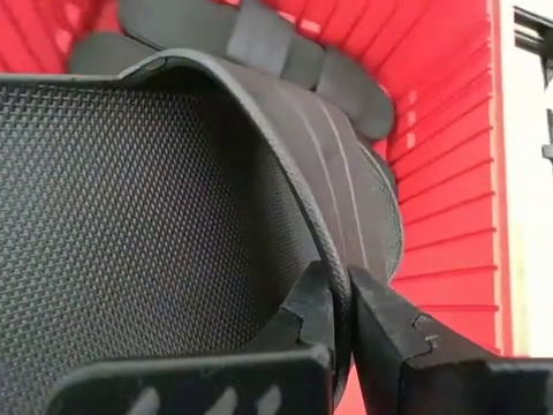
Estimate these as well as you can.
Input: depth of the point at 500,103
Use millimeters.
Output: I'd say 345 mm.
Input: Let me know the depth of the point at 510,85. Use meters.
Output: That's 0.354 m.
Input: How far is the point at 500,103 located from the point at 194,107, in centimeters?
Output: Around 32.4 cm, point to point.
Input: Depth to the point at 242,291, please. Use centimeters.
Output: Estimated at 15.4 cm.
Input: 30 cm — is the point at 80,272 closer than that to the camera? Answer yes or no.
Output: Yes.
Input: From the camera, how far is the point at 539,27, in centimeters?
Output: About 69.7 cm from the camera.
